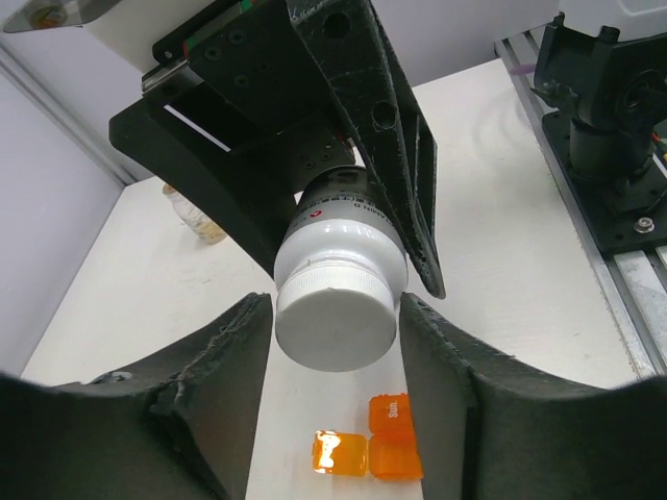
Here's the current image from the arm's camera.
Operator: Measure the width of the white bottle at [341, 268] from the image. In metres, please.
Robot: Roughly 0.049 meters.
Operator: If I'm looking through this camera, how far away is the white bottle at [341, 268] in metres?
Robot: Roughly 0.129 meters.
